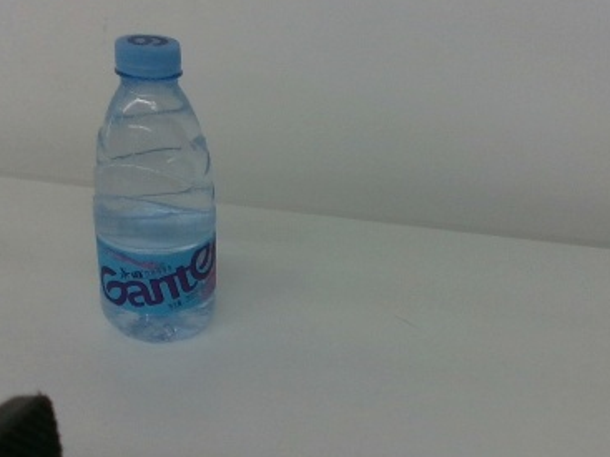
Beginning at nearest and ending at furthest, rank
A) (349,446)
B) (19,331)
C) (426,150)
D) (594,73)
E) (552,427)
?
(349,446)
(552,427)
(19,331)
(594,73)
(426,150)

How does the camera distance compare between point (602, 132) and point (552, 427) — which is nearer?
point (552, 427)

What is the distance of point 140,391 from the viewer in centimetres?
39.6

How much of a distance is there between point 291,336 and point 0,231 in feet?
0.761

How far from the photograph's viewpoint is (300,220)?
0.601m

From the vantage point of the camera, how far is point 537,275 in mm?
552

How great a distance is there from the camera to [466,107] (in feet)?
1.981

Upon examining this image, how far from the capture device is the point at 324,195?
0.651 metres

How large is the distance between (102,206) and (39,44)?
0.284 meters

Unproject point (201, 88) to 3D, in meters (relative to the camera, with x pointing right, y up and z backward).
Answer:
(-0.084, 0.114, -0.622)

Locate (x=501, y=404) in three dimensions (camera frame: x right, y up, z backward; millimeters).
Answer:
(109, -98, -413)

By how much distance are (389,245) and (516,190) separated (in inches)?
5.23

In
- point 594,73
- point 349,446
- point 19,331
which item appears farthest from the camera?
point 594,73

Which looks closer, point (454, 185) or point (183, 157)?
point (183, 157)

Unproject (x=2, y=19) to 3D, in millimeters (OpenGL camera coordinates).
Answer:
(-241, 167, -614)

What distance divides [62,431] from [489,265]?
0.331 m

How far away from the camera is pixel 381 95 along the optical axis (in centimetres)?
60.7

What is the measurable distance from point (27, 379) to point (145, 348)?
65 mm

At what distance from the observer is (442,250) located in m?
0.577

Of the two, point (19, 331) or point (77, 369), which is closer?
point (77, 369)

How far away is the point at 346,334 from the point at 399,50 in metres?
0.246

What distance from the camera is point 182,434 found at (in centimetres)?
36.8

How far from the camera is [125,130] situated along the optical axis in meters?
0.382
